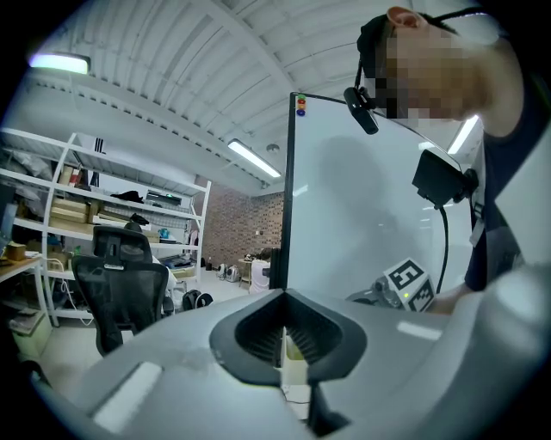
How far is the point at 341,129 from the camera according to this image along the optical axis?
0.345m

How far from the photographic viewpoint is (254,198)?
3.536 m

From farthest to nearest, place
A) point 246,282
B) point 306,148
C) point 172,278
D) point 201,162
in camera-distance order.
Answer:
point 246,282, point 201,162, point 172,278, point 306,148

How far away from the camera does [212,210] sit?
14.149 ft

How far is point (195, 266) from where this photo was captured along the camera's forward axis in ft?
5.113

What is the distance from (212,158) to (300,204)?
2749mm

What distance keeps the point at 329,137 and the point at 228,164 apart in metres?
2.550

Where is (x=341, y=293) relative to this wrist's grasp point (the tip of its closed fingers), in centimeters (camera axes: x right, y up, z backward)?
(15.0, -12.3, -17.0)

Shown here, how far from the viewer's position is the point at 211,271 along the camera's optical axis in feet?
12.091

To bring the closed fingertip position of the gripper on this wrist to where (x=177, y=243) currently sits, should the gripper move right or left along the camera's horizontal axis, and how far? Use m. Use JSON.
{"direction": "left", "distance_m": 1.314}

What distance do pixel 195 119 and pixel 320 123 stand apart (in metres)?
2.176

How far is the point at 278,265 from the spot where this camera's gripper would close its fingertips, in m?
0.171

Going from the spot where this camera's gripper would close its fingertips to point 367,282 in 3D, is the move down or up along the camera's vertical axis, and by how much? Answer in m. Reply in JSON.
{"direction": "down", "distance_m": 0.104}

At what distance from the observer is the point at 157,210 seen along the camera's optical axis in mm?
1186

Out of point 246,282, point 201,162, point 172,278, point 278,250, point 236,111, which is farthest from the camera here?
point 246,282

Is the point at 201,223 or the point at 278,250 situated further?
the point at 201,223

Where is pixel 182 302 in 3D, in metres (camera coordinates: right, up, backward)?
(-1.184, -1.002, -1.241)

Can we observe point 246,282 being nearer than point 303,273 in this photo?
No

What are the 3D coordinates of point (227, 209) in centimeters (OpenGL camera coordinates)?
(-158.4, 41.8, -395.5)

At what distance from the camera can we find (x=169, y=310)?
62.5cm

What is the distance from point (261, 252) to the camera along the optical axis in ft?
10.465

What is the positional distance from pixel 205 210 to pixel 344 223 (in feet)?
6.051

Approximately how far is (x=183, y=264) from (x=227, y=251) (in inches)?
89.13

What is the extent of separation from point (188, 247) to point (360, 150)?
190.4 cm

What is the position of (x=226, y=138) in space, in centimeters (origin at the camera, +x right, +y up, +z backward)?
(-88.0, 145.6, -194.1)

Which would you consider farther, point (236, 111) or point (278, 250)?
point (236, 111)

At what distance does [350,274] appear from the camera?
0.942 ft
